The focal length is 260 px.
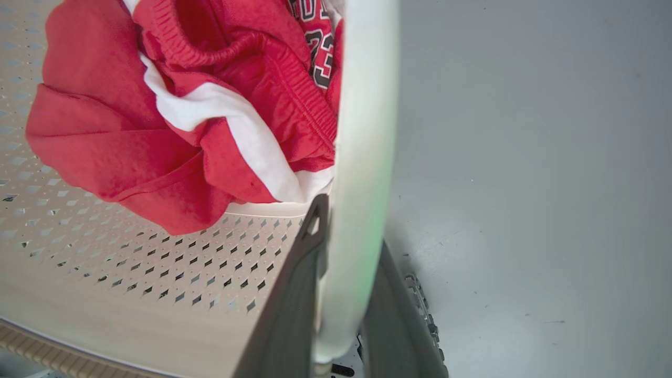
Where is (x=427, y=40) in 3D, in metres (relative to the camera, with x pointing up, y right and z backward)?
(0.233, 0.151, -0.412)

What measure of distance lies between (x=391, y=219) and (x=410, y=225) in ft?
0.12

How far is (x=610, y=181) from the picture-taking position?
0.39 metres

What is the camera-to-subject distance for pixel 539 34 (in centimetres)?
39.1

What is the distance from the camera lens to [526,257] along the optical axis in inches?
17.34

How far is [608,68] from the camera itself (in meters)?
0.38

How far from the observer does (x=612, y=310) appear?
17.27 inches

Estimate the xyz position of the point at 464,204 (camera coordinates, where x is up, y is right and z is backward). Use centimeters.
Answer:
(-3.2, 22.3, -43.8)

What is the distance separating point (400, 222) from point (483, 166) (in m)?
0.16

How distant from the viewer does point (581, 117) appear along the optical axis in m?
0.39

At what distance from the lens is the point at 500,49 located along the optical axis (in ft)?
1.31

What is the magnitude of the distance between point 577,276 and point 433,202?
11.17 inches

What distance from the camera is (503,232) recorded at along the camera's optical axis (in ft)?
1.43

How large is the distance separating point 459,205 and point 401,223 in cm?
10.1

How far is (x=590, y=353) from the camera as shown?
464 mm

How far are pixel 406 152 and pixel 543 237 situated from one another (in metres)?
0.27

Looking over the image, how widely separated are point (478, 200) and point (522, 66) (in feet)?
0.72

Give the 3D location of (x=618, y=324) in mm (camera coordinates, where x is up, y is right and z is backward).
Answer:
(-257, 527, -442)
